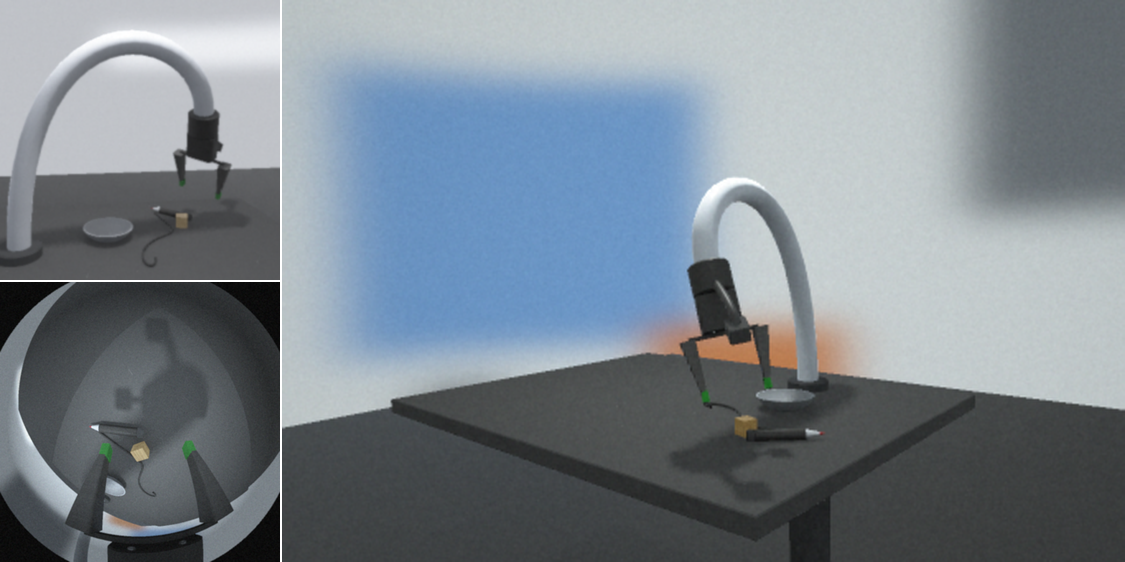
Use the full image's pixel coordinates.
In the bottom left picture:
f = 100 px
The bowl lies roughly 28.0 centimeters from the fingertips.
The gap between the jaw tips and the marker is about 8.6 centimeters.
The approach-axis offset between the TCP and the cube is 3.6 centimeters.
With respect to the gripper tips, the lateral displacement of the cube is 0.9 centimeters left.
